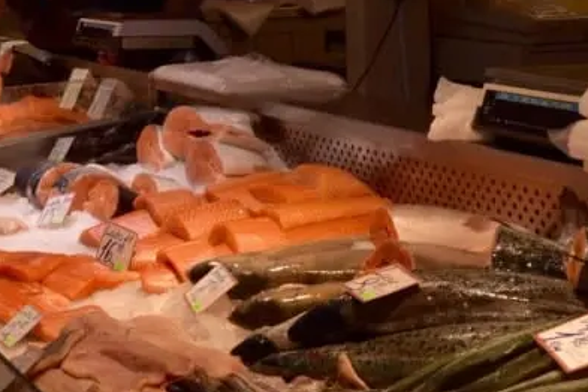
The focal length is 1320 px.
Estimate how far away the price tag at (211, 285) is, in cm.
268.4
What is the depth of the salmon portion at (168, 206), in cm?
338.4
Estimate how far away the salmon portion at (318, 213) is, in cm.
305.9
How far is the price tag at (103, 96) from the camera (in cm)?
444.9
